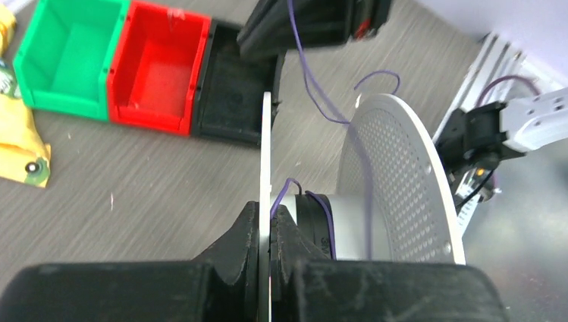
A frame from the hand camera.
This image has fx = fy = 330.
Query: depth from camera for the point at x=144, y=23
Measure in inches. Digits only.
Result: 20.2
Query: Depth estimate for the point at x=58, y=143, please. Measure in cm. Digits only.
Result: 48.2
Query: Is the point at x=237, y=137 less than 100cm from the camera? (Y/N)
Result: Y
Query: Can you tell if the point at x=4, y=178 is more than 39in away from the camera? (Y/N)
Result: N
